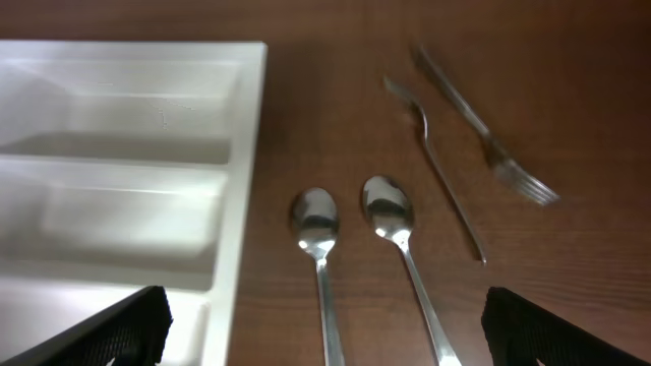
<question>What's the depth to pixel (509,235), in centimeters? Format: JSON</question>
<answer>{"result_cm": 29.3}</answer>
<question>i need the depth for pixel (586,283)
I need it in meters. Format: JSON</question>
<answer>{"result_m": 0.279}</answer>
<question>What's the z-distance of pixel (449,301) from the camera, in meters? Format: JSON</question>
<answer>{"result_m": 0.284}</answer>
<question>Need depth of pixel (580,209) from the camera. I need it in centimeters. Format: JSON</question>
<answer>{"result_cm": 29.4}</answer>
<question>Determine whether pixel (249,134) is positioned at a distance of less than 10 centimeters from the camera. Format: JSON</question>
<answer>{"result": false}</answer>
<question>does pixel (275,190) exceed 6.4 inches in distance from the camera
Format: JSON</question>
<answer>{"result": true}</answer>
